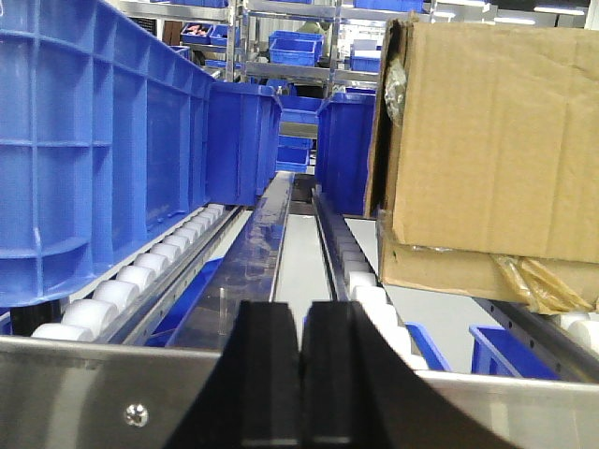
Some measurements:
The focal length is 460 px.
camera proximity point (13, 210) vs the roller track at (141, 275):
point (13, 210)
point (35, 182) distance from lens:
9 inches
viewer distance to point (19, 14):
8 inches
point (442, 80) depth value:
12 inches
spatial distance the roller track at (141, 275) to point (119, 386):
6 inches
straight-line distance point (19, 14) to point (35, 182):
3 inches
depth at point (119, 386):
6 inches
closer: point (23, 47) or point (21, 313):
point (23, 47)
